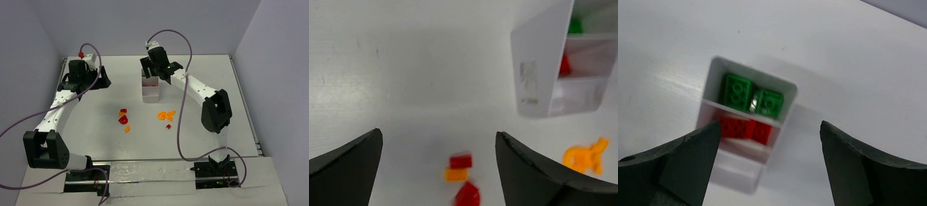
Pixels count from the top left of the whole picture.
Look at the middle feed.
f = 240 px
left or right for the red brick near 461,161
right
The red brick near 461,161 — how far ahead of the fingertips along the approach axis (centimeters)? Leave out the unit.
7.5
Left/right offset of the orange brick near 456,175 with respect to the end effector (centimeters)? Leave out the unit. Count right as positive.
1.8
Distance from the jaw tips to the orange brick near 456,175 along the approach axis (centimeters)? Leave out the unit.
5.9
